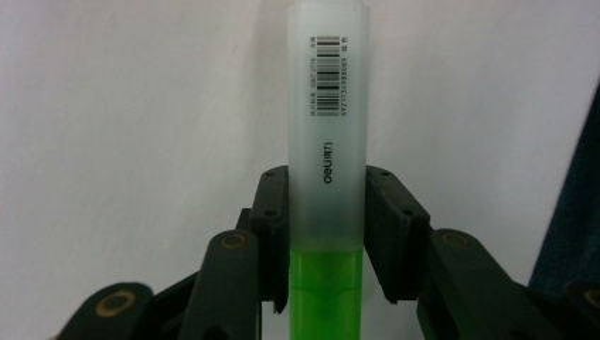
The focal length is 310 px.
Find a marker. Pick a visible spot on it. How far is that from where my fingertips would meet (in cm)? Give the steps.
Where the fingertips would meet: pixel (326, 190), depth ≈ 11.4 cm
Marker: pixel (327, 23), depth ≈ 8.2 cm
Ahead = object depth - fingertip depth = 8.2 - 11.4 = -3.2 cm
Right of the fingertips ≈ -0.2 cm
Down from the fingertips ≈ -4.7 cm
Total distance = √(ahead² + right² + down²) = √((-3.2)² + (-0.2)² + (-4.7)²) = 5.7 cm
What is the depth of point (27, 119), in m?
0.126
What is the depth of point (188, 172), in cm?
12.8
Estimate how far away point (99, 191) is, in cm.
12.8
